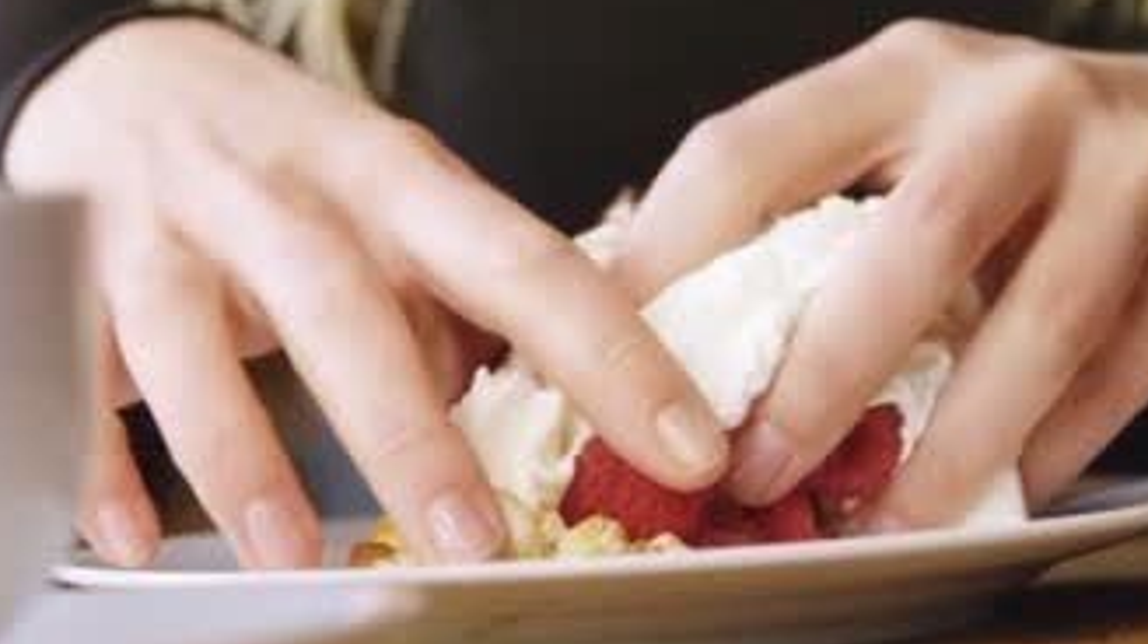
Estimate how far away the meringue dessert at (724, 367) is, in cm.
81.5
